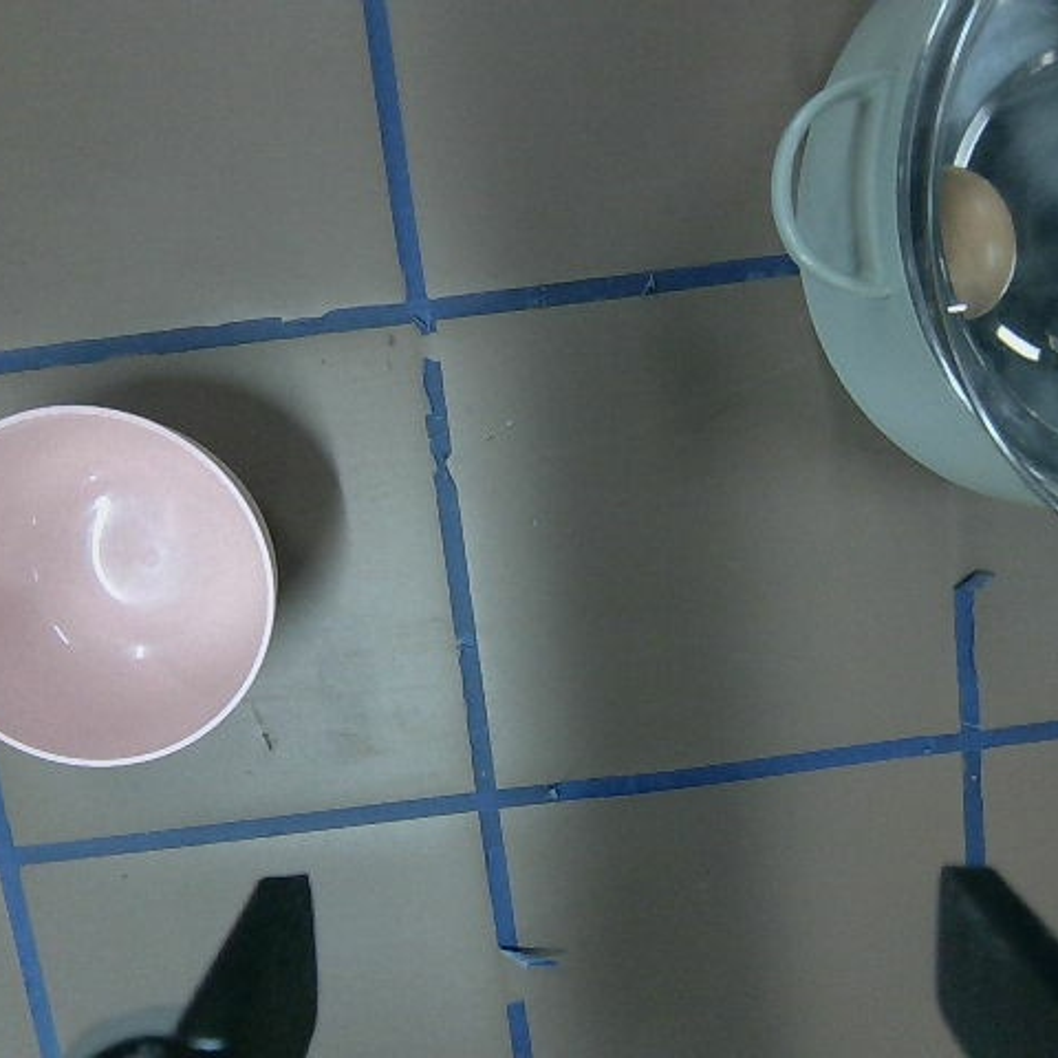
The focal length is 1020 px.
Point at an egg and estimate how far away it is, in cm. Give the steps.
Location: (977, 221)
Edge pixels: (977, 175), (977, 316)
Size in the image = 316 - 175 = 141 px
Physical size ≈ 5.3 cm
Depth = focal length × physical size / size in the image = 1020 × 5.3 / 141 = 38.3 cm
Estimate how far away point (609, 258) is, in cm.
45.8
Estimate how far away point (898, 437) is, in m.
0.42
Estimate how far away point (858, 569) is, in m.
0.48
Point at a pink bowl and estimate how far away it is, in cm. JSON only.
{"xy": [89, 585], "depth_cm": 46.6}
